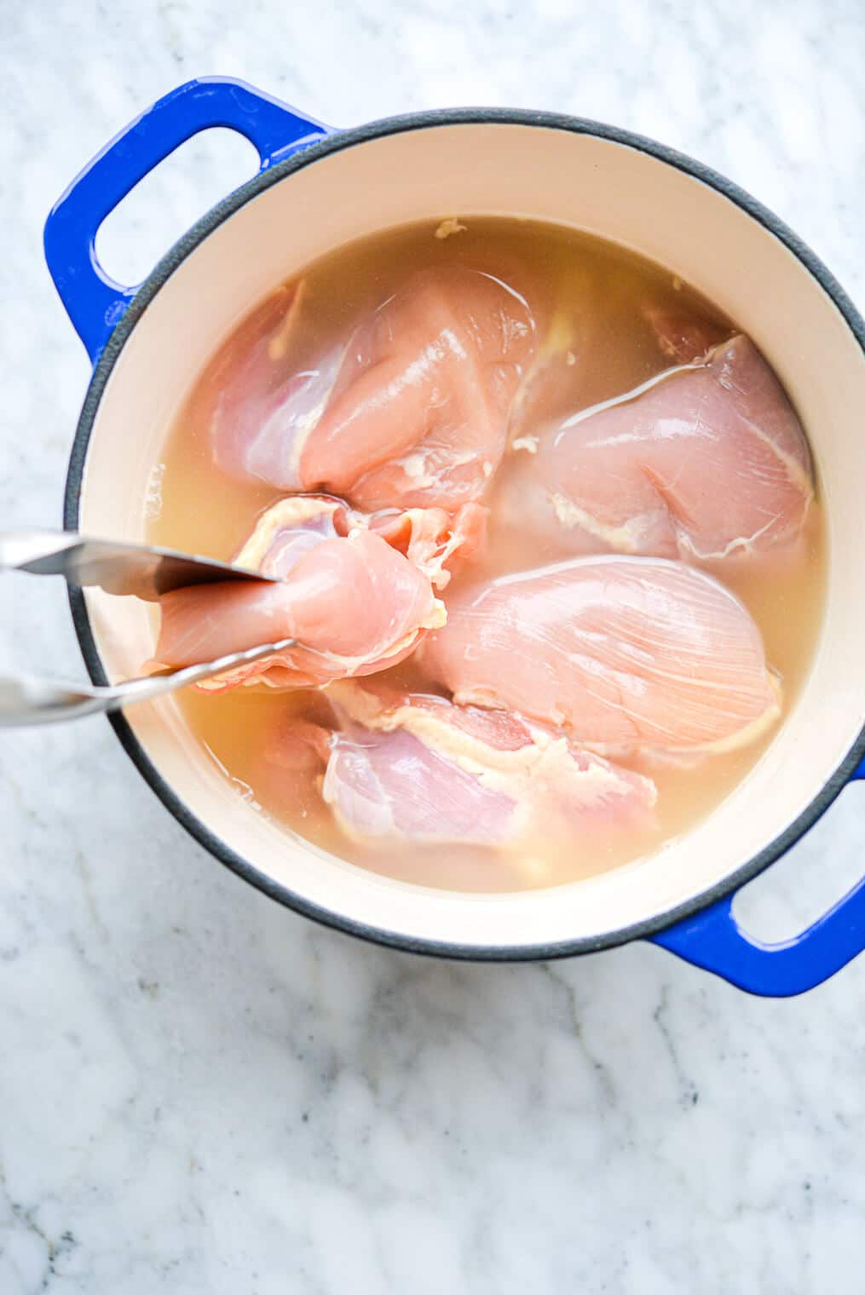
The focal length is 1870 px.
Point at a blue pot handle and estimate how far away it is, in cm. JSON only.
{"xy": [131, 167], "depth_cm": 52.9}
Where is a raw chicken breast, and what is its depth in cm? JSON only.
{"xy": [461, 774], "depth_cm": 59.1}
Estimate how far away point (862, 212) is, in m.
0.625
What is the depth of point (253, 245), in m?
0.569
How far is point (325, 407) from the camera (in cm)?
59.4
